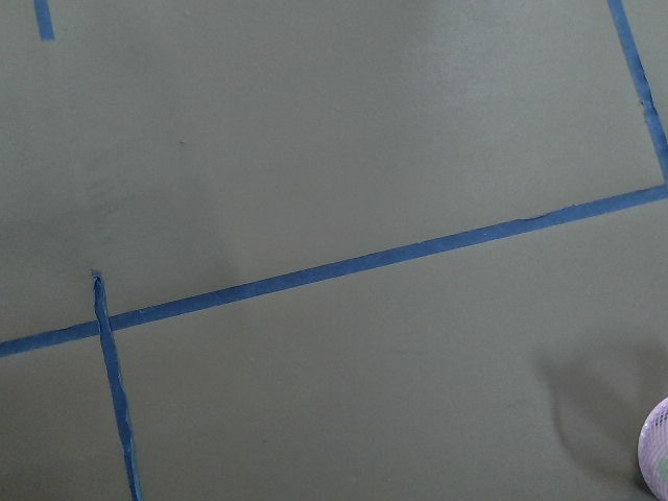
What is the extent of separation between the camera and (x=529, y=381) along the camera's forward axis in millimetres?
325

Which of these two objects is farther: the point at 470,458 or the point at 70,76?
the point at 70,76

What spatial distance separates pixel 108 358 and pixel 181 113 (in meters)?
0.176

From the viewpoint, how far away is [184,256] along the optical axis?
0.333 meters

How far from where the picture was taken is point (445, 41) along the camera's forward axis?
13.52 inches

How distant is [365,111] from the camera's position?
34.0cm

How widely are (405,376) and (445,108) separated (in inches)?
7.37

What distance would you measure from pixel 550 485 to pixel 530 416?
0.152 feet

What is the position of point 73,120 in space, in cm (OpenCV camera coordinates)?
(-18.3, -9.3, 34.0)

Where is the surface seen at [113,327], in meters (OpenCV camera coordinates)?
(-0.150, 0.050, 0.329)

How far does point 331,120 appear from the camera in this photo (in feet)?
1.114

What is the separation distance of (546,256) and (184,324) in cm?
25.1

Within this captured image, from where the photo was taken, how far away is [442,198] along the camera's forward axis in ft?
1.100

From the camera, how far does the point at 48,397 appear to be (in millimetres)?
326

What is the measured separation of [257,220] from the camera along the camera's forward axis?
335 mm

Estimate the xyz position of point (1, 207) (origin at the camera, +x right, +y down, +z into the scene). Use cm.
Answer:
(-23.1, -3.2, 33.6)

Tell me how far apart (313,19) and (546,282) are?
0.804 ft

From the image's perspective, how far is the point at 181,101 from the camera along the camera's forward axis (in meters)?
0.341

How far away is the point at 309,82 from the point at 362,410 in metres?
0.229
